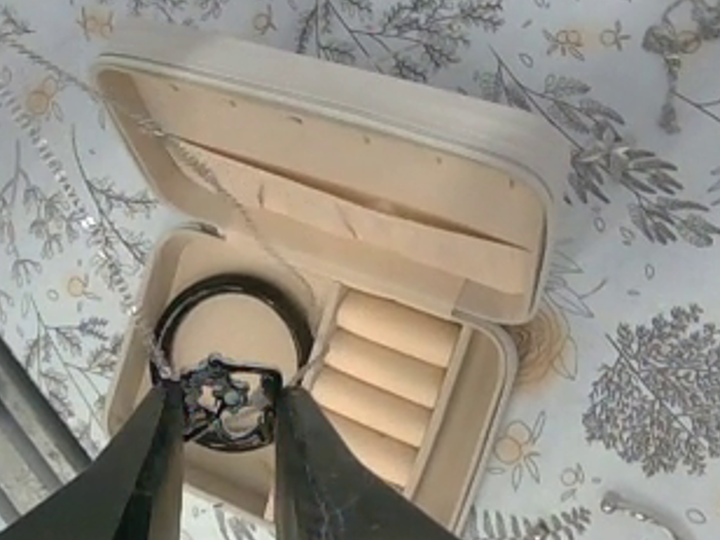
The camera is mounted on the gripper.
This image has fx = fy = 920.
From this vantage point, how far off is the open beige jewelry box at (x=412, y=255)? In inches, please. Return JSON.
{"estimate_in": 14}
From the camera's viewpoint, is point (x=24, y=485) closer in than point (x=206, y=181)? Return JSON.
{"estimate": false}
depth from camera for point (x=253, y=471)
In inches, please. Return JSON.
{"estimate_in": 15}
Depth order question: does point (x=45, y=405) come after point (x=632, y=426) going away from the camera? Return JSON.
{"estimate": true}
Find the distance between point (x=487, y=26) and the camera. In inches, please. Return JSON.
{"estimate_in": 15}
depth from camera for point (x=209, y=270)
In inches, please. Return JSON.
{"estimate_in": 16}
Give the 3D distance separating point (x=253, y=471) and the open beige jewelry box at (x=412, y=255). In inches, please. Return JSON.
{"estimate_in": 5}
